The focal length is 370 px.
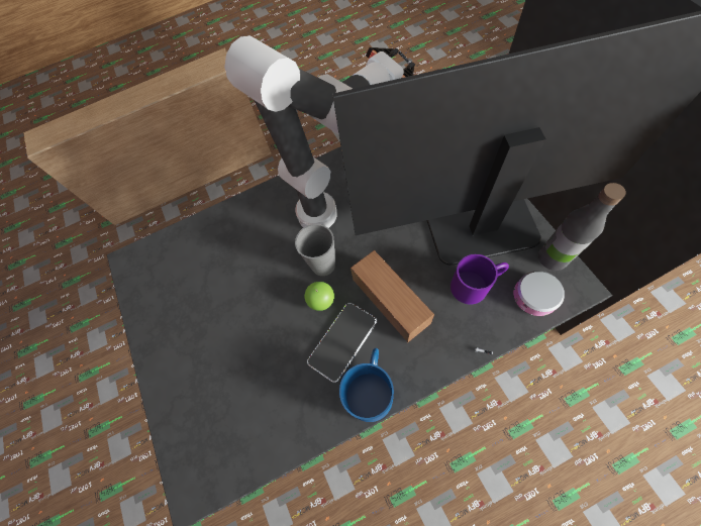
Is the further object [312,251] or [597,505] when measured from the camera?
[597,505]

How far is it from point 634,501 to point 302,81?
148.5 centimetres

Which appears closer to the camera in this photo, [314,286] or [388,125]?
[388,125]

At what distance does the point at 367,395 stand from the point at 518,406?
0.83m

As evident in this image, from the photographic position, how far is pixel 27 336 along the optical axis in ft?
5.09

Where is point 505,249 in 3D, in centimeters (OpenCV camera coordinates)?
(32.7, -2.7, 79.3)

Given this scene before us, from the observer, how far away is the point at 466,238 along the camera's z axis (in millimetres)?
812

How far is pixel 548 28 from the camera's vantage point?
0.86 meters

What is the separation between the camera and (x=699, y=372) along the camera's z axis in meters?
1.27

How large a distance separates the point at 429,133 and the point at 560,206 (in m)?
0.71

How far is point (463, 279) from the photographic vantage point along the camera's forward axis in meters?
0.78

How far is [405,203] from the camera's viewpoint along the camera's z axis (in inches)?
27.55

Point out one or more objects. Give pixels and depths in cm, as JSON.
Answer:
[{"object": "can", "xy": [538, 293], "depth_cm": 72.1}, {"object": "mug", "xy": [475, 277], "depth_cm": 77.9}, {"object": "phone", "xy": [341, 342], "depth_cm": 74.1}, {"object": "monitor", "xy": [505, 119], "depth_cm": 55.5}]

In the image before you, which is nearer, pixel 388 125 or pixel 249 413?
pixel 388 125

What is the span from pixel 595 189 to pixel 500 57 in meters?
0.63

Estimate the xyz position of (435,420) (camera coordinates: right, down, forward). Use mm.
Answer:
(295, 545, 1274)

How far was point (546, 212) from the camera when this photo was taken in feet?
3.71

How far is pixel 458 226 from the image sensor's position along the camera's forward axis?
82.7cm
